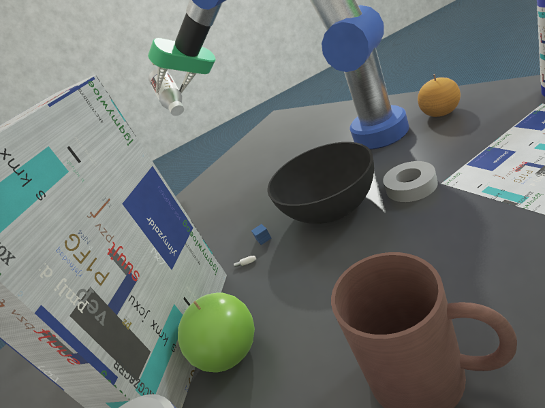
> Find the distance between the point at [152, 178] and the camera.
0.42 m.
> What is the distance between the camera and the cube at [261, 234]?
0.54 m.
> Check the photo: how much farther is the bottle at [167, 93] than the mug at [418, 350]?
0.57 m.
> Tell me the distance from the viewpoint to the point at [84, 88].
0.36 m.
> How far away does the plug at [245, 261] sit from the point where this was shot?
0.52 m.
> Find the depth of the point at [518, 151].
0.48 m.
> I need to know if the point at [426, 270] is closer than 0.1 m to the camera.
No.
